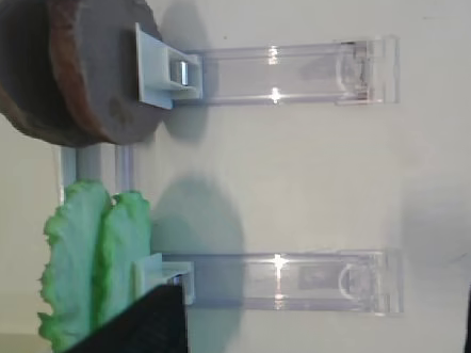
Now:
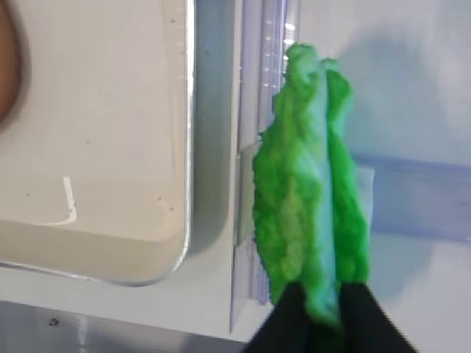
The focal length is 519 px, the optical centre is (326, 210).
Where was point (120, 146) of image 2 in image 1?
[29, 264]
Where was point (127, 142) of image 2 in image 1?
[33, 261]
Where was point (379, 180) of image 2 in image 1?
[199, 269]
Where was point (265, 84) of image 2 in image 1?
hidden
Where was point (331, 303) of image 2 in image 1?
moved
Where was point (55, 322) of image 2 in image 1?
out of view
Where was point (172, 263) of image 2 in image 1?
hidden
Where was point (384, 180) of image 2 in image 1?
[201, 269]
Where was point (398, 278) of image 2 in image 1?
[220, 341]
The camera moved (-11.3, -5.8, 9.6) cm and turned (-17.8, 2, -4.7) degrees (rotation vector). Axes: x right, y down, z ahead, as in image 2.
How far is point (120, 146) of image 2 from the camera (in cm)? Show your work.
Same point in image 1: (29, 264)
Lens distortion: small
Corrected for the turn = (29, 264) rotated by (17.8, -2, 4.7) degrees = (0, 74)
Parallax in x = 0 - 120 = -120 px
Pixels from centre = 0 - 326 = -326 px
Depth = (focal length * move right - pixels from centre * move ahead) / parallax = (519 * (-11.3) - (-326) * 9.6) / (-120) = (-5864.7 - (-3129.6)) / (-120) = -2735.1 / (-120) = 22.8 cm
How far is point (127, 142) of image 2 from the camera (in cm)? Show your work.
Same point in image 1: (33, 261)
Lens distortion: small
Corrected for the turn = (33, 261) rotated by (17.8, -2, 4.7) degrees = (4, 71)
Parallax in x = 4 - 127 = -123 px
Pixels from centre = 4 - 326 = -322 px
Depth = (focal length * move right - pixels from centre * move ahead) / parallax = (519 * (-11.3) - (-322) * 9.6) / (-123) = (-5864.7 - (-3091.2)) / (-123) = -2773.5 / (-123) = 22.5 cm
